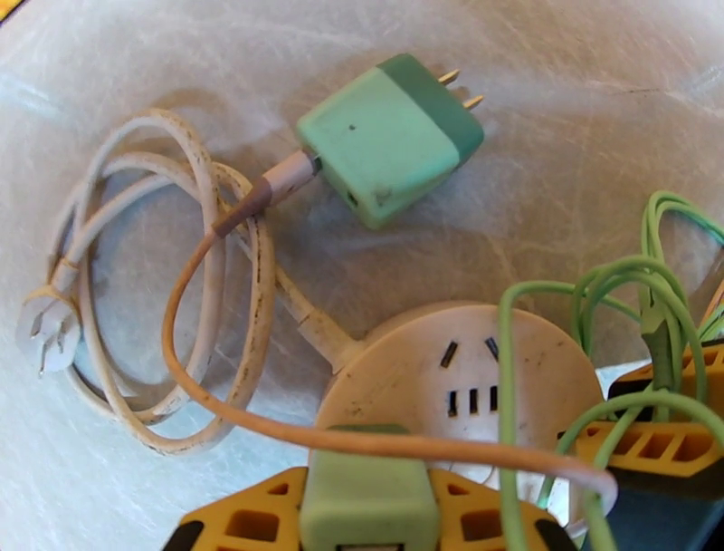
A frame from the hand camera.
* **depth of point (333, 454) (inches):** 3.0
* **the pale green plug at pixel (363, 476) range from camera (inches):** 2.7
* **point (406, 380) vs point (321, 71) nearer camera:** point (406, 380)
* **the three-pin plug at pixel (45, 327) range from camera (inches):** 5.1
